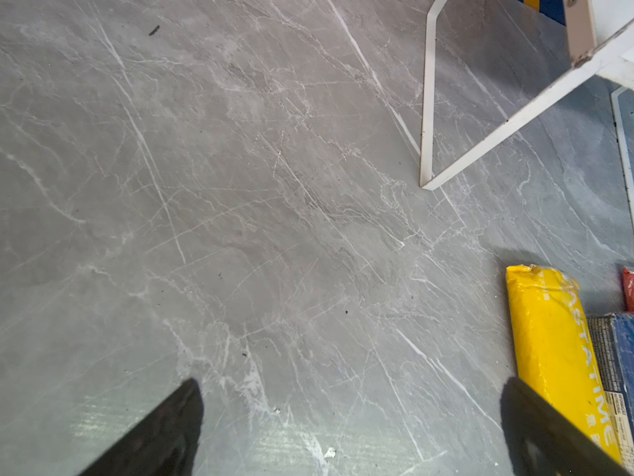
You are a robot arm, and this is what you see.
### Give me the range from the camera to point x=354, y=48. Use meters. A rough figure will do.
0.30

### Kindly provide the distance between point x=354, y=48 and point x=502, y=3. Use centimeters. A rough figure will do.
24

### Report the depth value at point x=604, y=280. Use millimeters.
299

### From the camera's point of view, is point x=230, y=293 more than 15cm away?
Yes.

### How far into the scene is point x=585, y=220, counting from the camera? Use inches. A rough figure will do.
12

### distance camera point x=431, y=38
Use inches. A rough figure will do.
13

